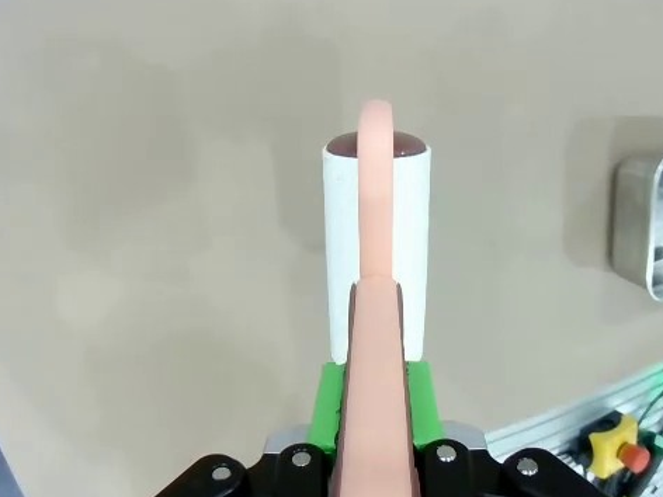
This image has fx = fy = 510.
Q: How far into the scene is the table at (132,124), counting from the camera? Measure in inches. Number only.
A: 11.2
Q: Estimate depth: the white roller at (342,250). Measure in inches. Number only.
A: 7.8
Q: What distance separates the table at (132,124) from the white roller at (342,250)? Measure in inches. Number only.
A: 6.7
Q: In this image, which is closer: the point at (252,396) or the point at (121,156)?
A: point at (121,156)
Q: Depth of the point at (170,157) from the viewer? Measure in inches. Number only.
A: 11.7
Q: Work out how far the point at (644,125) is from the camera's viewpoint. Measure in inches. Number only.
A: 15.6
Q: Guess how far the point at (209,214) is from the lens. Measure in inches. Number only.
A: 12.3
Q: I need to know which is nearer the camera, the point at (238,107) or the point at (624,20).
A: point at (238,107)
